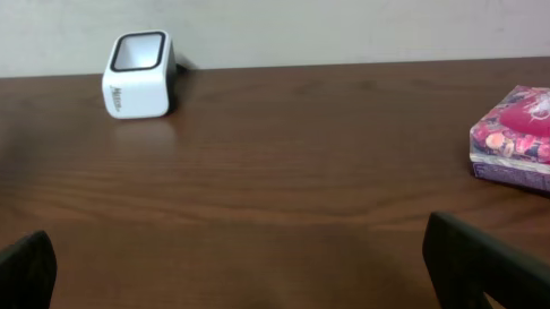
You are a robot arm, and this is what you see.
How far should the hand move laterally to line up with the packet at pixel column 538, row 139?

247 mm to the right

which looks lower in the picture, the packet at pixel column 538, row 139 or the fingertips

the fingertips

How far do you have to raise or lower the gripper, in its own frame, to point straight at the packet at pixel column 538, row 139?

64 mm down

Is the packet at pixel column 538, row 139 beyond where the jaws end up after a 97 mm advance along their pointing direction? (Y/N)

Y

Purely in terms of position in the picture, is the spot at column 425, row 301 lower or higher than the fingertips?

lower

